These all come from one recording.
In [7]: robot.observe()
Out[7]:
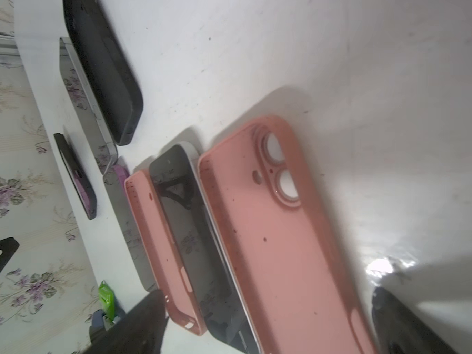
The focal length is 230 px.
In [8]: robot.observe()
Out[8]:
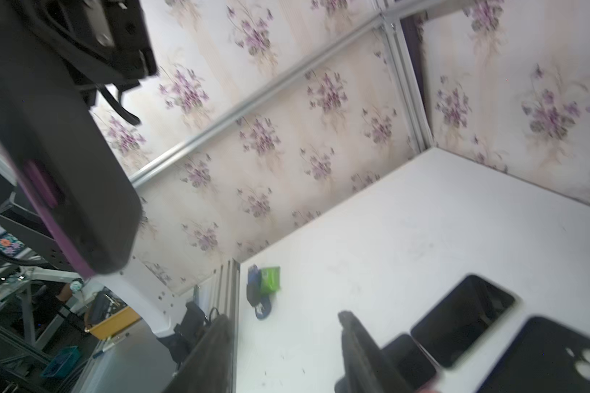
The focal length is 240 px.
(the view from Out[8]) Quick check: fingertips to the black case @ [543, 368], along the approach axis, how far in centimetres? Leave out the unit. 11.2
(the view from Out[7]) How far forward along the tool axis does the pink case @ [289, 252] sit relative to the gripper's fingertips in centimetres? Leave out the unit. 2.9
